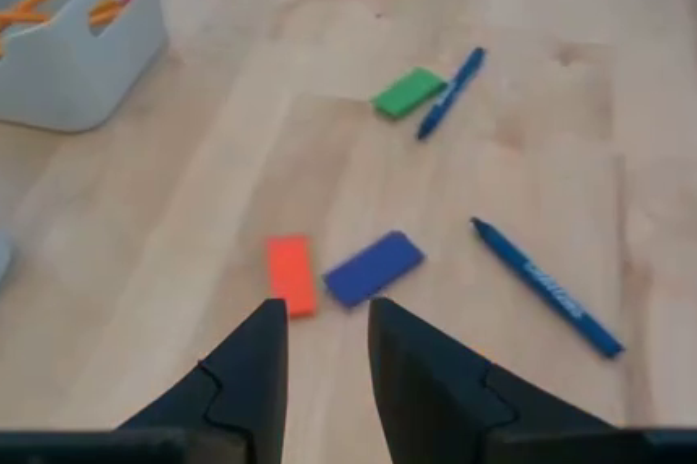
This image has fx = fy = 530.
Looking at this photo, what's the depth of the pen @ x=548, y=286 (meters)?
0.238 meters or so.
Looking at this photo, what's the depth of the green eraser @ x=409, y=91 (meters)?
0.326 meters or so.
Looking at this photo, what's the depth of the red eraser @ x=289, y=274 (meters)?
0.259 meters or so.
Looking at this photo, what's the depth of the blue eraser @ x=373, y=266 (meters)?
0.258 meters or so.
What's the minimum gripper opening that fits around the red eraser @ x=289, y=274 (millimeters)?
22 millimeters wide.
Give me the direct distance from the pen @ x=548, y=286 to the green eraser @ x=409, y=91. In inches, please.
Close to 5.8 inches.
